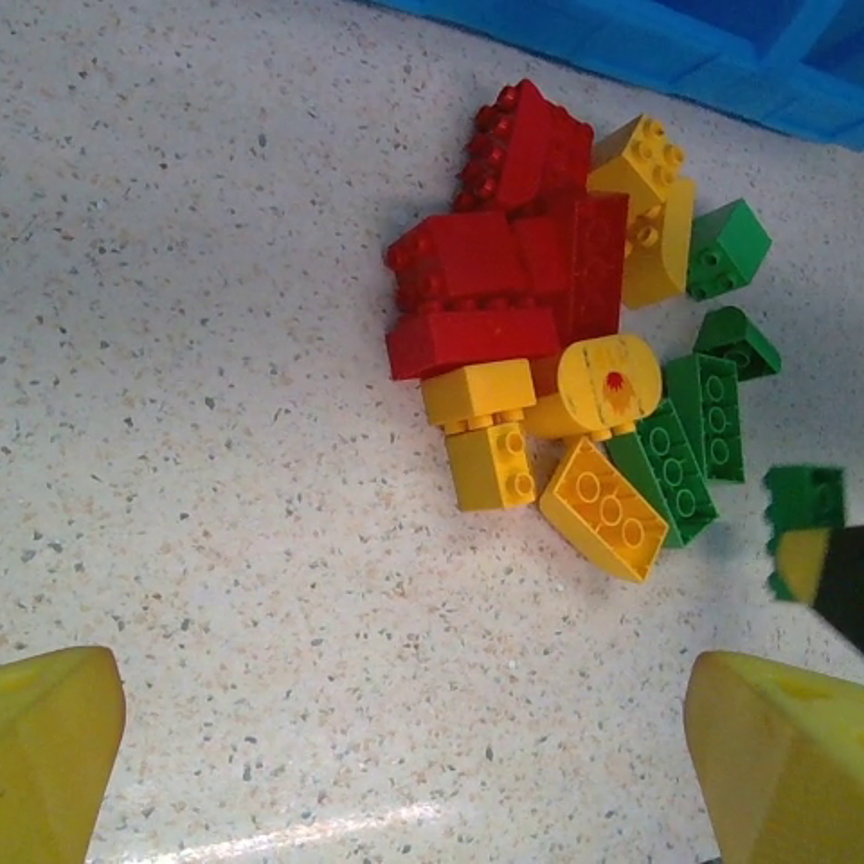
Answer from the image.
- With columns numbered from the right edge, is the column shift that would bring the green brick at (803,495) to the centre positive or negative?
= positive
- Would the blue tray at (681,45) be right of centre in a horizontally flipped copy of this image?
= no
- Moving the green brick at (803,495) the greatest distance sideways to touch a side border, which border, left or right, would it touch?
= left
